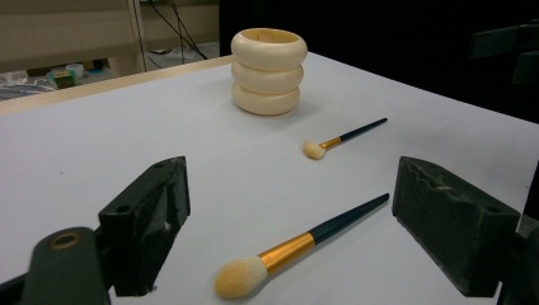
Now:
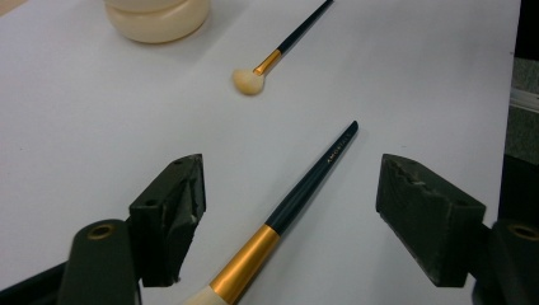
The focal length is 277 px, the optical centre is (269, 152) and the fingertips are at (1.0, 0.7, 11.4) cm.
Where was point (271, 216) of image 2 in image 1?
[312, 229]
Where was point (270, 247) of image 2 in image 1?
[306, 249]
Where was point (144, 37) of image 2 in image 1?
[249, 107]
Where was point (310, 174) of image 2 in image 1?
[347, 214]
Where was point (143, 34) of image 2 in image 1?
[248, 106]
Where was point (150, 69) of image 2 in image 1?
[246, 127]
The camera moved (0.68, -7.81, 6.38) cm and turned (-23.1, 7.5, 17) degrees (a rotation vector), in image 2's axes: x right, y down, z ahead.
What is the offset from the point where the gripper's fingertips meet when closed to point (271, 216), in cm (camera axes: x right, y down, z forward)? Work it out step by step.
Same point in image 1: (312, 229)
Lens distortion: small
Without the rotation = (312, 229) rotated by (23.1, -7.5, -17) degrees = (278, 106)
Parallax in y = 106 - 216 = -110 px
Pixels from centre = 106 - 152 = -46 px
Depth = (focal length × move down - pixels from centre × move ahead) / parallax = (277 × (-7.81) - (-46) × 6.38) / (-110) = (-2163.37 - (-293.48)) / (-110) = -1869.89 / (-110) = 17.0 cm
Right of the camera = (x - centre x) × depth / focal length = (271 - 269) × 17.0 / 277 = 0.1 cm
Down from the camera = (y - centre y) × depth / focal length = (216 - 152) × 17.0 / 277 = 3.9 cm
From the fingertips = (right, down, depth) - fingertips = (0.1, 3.9, 17.0) - (1.0, 0.7, 11.4) = (-0.9, 3.2, 5.6) cm
Between the fingers? no
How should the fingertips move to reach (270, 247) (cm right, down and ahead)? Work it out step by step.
Same point in image 1: (306, 249)
Lens distortion: small
Without the rotation = (306, 249) rotated by (23.1, -7.5, -17) degrees = (278, 126)
Parallax in y = 126 - 247 = -121 px
Pixels from centre = 126 - 152 = -26 px
Depth = (focal length × move down - pixels from centre × move ahead) / parallax = (277 × (-7.81) - (-26) × 6.38) / (-121) = (-2163.37 - (-165.88)) / (-121) = -1997.49 / (-121) = 16.5 cm
Right of the camera = (x - centre x) × depth / focal length = (270 - 269) × 16.5 / 277 = 0.1 cm
Down from the camera = (y - centre y) × depth / focal length = (247 - 152) × 16.5 / 277 = 5.7 cm
From the fingertips = (right, down, depth) - fingertips = (0.1, 5.7, 16.5) - (1.0, 0.7, 11.4) = (-0.9, 5.0, 5.1) cm
Between the fingers? no
